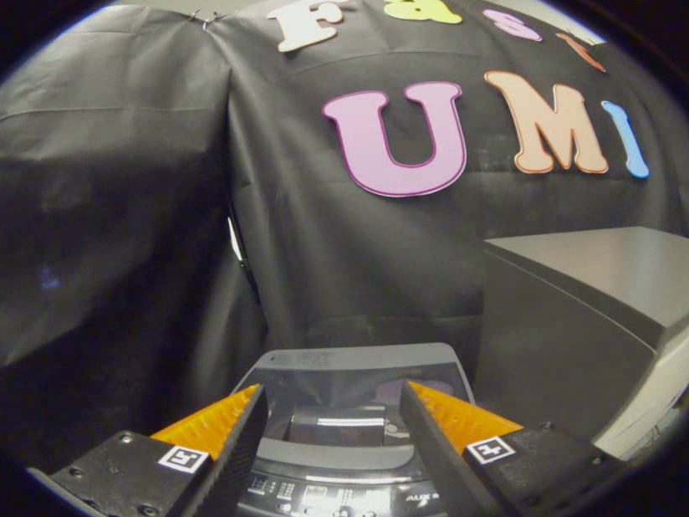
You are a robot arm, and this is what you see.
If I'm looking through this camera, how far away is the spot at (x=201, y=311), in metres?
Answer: 0.365
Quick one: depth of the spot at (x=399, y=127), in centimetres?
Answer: 31.0
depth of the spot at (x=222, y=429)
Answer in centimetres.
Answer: 8.2
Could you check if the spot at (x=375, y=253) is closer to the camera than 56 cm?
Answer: Yep.
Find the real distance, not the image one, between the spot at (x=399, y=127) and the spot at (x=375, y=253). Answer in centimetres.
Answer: 19.2
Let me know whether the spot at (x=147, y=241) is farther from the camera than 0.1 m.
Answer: Yep.
